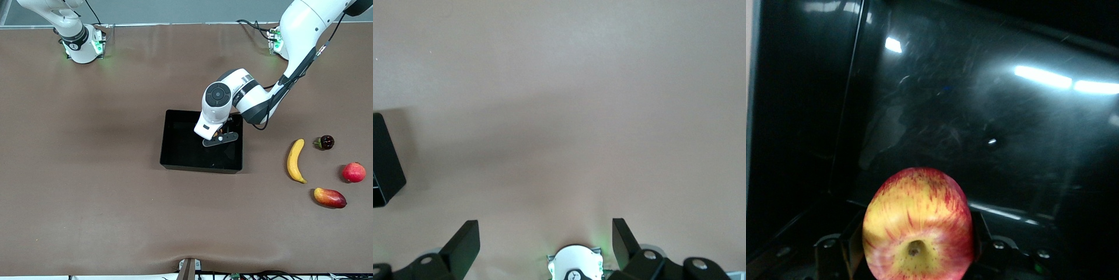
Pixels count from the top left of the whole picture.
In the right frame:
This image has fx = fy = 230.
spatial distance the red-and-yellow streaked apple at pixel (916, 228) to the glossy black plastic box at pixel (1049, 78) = 17.2 cm
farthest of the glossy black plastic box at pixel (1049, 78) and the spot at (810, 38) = the glossy black plastic box at pixel (1049, 78)
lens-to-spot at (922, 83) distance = 21.3 cm
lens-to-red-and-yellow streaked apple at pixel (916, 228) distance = 12.5 cm
